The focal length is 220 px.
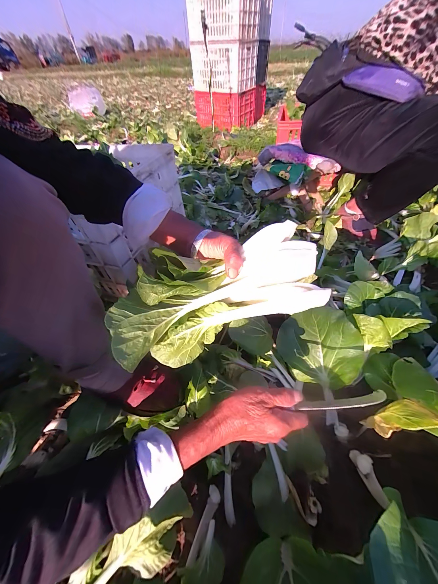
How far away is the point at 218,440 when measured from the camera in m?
0.244

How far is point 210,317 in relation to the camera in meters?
0.271

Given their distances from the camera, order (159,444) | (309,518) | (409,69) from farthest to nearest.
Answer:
1. (409,69)
2. (309,518)
3. (159,444)

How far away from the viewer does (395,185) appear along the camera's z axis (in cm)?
66.2

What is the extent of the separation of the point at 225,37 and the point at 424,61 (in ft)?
5.392

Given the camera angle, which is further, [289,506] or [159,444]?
[289,506]

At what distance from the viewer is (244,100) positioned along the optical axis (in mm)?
1806

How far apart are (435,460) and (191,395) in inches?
16.83

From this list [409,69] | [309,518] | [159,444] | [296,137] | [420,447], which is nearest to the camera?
[159,444]

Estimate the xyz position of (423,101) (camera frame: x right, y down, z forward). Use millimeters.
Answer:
(503, -470, 539)

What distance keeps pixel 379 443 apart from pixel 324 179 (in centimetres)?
120.4

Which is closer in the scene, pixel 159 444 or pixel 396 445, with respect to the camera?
pixel 159 444

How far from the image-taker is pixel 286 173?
747 millimetres

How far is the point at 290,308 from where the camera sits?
9.97 inches

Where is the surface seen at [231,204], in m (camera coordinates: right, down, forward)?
(0.056, -0.389, 0.969)

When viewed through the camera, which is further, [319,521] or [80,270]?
[319,521]

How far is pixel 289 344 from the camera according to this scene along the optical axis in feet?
1.337

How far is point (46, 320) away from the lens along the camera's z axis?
248 mm

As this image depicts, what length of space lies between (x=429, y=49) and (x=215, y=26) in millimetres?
1706

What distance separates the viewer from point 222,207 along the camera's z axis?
3.112 ft

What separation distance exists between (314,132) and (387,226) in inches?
15.91

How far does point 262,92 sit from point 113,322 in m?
2.847

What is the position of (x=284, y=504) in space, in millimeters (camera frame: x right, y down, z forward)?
(107, 347, 358)
